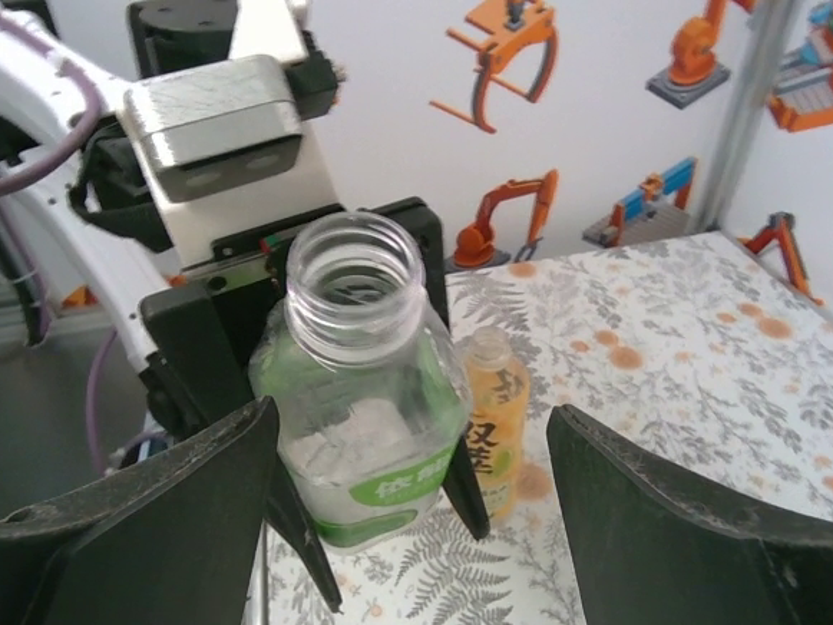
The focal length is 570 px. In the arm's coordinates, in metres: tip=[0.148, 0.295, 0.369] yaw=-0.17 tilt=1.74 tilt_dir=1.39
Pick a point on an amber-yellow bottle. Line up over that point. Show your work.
Amber-yellow bottle: at (491, 419)
Where the gripper would land: below the picture
Error right in the picture ≈ 0.048 m
Error up in the picture ≈ 0.178 m
Picture right, in the arm's axes = (cos(yaw), sin(yaw)) = (cos(-0.17), sin(-0.17)) = (0.986, -0.169)
Picture up, in the arm's axes = (-sin(yaw), cos(yaw)) = (0.169, 0.986)
Move = error right × picture right + error up × picture up = 0.048 × (0.986, -0.169) + 0.178 × (0.169, 0.986) = (0.077, 0.167) m
Target = tip + move = (0.148, 0.295) + (0.077, 0.167) = (0.225, 0.462) m
Distance to move = √(0.077² + 0.167²) = 0.184 m
Lined up before moving (within 0.02 m)? 0.184 ≥ 0.02, so no
